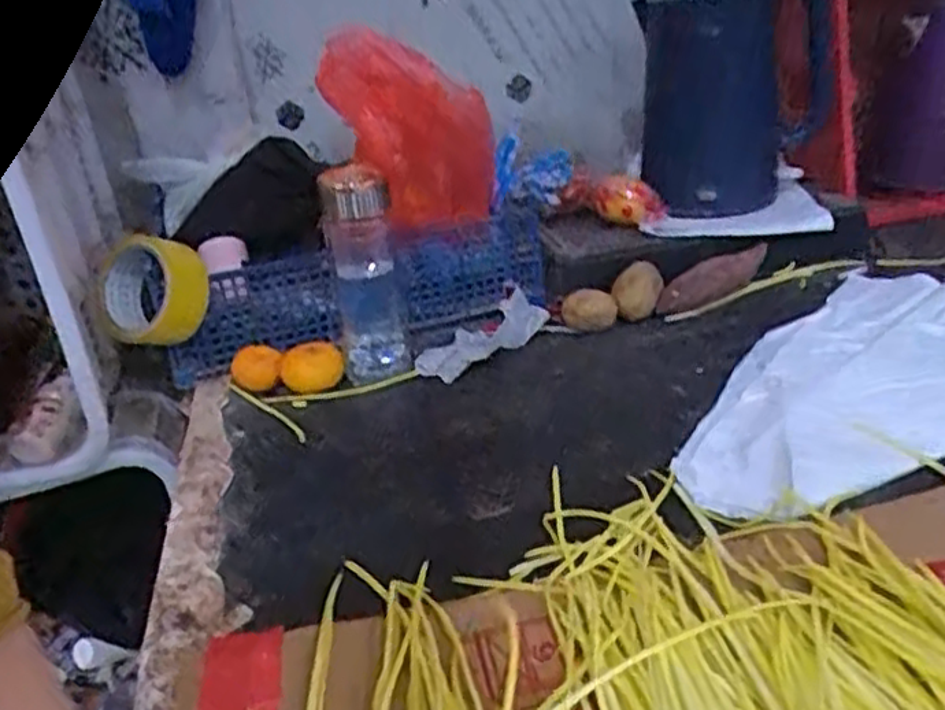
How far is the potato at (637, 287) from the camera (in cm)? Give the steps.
Edge pixels: (637, 260), (637, 321)
Physical span ~ 6.1 cm
Span in the image = 321 - 260 = 61 px
Focal length ~ 870 px
Depth = focal length * physical span / span in the image = 870 * 6.1 / 61 = 87.0 cm
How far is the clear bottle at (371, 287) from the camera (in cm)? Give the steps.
Edge pixels: (346, 163), (381, 379)
Physical span ~ 20.9 cm
Span in the image = sqrt((381 - 346)**2 + (379 - 163)**2) = 219 px
Depth = focal length * physical span / span in the image = 870 * 20.9 / 219 = 83.0 cm
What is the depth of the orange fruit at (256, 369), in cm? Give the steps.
Edge pixels: (230, 368), (280, 368)
Physical span ~ 4.8 cm
Span in the image = 280 - 230 = 50 px
Depth = focal length * physical span / span in the image = 870 * 4.8 / 50 = 83.5 cm
